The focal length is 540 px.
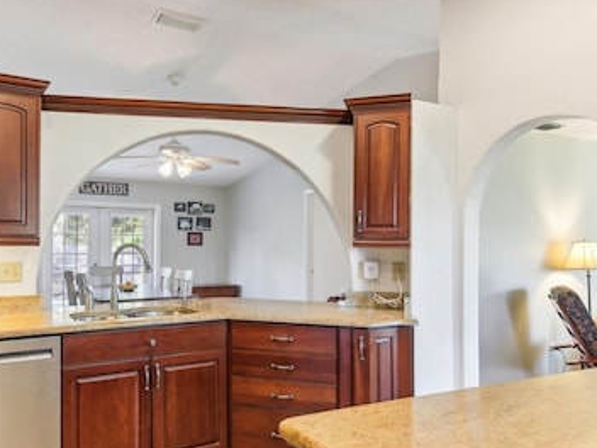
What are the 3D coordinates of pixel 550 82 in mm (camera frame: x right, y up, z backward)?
(1333, 751, -3082)

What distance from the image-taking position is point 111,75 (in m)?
4.95

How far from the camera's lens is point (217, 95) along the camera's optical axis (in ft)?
18.9

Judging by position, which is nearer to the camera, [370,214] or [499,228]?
[370,214]

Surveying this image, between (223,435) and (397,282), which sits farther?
(397,282)

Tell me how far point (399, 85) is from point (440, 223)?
213cm

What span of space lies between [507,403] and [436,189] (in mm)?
2096

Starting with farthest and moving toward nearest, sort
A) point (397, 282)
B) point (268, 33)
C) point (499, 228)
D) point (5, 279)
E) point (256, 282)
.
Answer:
point (256, 282) → point (499, 228) → point (268, 33) → point (397, 282) → point (5, 279)

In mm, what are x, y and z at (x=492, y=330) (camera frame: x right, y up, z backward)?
(1789, -998, -5213)

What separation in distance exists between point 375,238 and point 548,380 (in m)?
1.78

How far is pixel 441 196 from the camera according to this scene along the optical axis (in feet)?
11.1

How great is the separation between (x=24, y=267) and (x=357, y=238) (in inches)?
78.3

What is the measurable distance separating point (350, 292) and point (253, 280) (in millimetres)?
5136

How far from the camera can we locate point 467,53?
3.45 metres

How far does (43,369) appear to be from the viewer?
7.95 ft

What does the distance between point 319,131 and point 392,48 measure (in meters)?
1.46

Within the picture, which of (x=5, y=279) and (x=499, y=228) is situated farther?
(x=499, y=228)

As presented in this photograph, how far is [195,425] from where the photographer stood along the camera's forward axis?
2.96 meters

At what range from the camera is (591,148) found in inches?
247

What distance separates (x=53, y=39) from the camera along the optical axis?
4139 millimetres

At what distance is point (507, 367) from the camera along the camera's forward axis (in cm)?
532

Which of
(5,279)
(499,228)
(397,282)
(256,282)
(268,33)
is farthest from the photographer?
(256,282)

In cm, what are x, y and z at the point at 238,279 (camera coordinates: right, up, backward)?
(-104, -94, -910)
